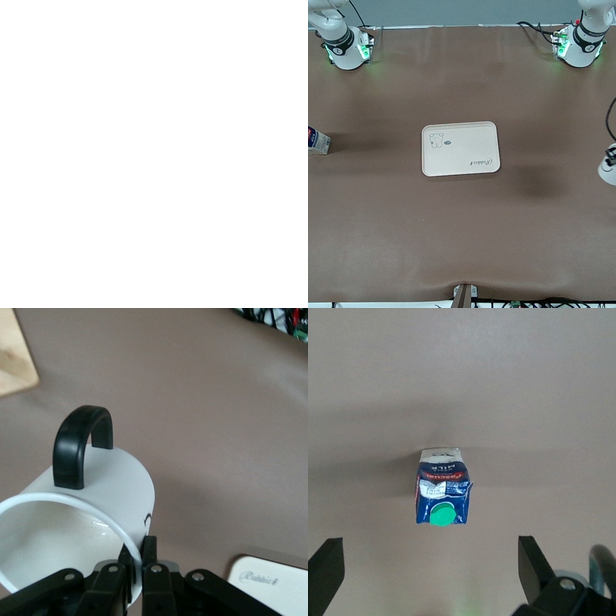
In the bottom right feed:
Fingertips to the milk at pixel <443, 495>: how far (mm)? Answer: 217mm away.
